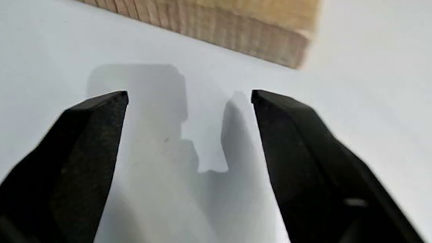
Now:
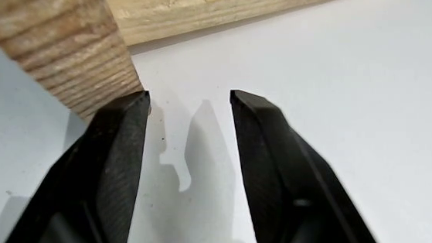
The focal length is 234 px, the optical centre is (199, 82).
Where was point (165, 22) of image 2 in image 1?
moved
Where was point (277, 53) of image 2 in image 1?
[230, 81]
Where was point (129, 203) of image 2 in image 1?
on the gripper
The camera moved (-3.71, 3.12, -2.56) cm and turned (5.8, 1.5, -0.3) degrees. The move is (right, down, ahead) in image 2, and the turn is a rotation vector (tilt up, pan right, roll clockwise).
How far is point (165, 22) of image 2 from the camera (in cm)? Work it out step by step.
Same point in image 1: it moved, so can't triangulate
Depth by eye ≈ 12.2 cm
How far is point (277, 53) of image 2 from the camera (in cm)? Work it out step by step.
Same point in image 1: (230, 81)
Lens distortion: small
Without the rotation = (230, 81) rotated by (-5.8, -1.5, 0.3) degrees = (224, 105)
Disparity in x = 224 − 277 = -53 px
Pixels from centre = 224 − 199 = 25 px
Depth = (focal length × move right − pixels from centre × move ahead) / disparity = (234 × (-3.71) − 25 × (-2.56)) / (-53) = (-868.14 − (-64)) / (-53) = -804.14 / (-53) = 15.2 cm
